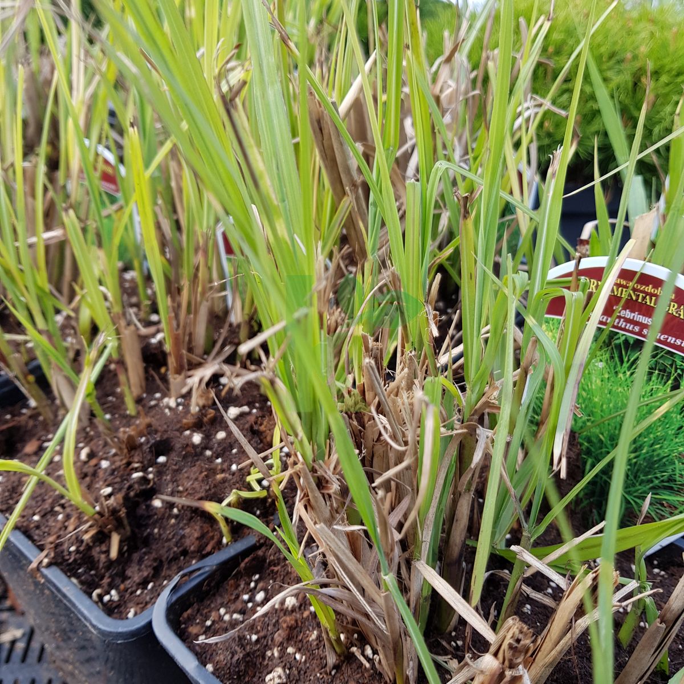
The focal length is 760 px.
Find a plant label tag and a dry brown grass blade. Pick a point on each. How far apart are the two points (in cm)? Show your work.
Plant label tag: pixel (105, 170), depth: about 78.1 cm
Dry brown grass blade: pixel (340, 174), depth: about 56.0 cm
Offset across the image: about 24.7 cm
Depth offset = 78.1 - 56.0 = 22.1 cm
Distance = sqrt(offset across the image^2 + depth offset^2) = sqrt(24.7^2 + 22.1^2) = 33.1 cm
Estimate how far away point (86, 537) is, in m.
0.611
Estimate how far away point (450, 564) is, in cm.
50.3
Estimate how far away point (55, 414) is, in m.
0.752
